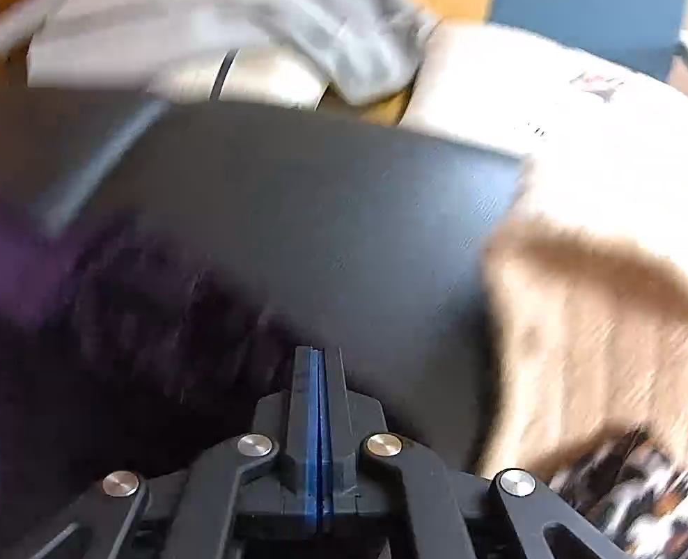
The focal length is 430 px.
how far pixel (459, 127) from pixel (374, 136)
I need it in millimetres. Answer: 190
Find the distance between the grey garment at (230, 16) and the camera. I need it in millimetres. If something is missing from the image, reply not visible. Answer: 471
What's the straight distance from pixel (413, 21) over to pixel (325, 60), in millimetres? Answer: 189
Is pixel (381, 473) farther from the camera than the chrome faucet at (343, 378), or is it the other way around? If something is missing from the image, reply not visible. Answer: not visible
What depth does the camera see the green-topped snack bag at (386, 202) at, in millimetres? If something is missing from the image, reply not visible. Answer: not visible
